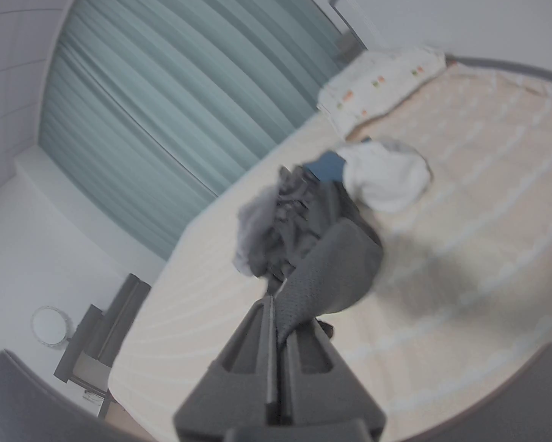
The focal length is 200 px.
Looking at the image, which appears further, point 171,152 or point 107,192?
point 107,192

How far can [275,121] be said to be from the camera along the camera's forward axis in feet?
4.587

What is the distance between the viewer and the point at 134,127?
145.1 centimetres

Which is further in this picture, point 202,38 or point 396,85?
point 202,38

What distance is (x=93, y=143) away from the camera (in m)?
1.553

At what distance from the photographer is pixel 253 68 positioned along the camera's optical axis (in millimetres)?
1152

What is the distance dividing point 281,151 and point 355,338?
999mm

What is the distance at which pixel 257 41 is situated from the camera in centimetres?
102.5

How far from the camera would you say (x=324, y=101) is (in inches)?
32.70

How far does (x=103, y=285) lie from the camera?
2112 millimetres

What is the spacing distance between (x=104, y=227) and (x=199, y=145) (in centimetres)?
196.9

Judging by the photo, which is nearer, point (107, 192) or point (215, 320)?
point (215, 320)

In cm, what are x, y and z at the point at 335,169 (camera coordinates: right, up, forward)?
(12.5, 10.6, 39.2)

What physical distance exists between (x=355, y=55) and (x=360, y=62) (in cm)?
30.8

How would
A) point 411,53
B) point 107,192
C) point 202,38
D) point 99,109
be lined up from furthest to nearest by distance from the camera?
point 107,192
point 99,109
point 202,38
point 411,53

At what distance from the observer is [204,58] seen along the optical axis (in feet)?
3.588

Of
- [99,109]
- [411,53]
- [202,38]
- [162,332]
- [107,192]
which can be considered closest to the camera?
[411,53]

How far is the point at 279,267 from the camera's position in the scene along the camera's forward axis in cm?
43.1

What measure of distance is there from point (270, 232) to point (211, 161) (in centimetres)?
141.2

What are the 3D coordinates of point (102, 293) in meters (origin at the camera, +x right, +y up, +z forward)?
(-2.323, -1.051, 2.055)

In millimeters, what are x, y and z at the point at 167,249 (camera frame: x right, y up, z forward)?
(-1518, -422, 2554)

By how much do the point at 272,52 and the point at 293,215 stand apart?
129.3 centimetres

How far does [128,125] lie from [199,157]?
0.805 m
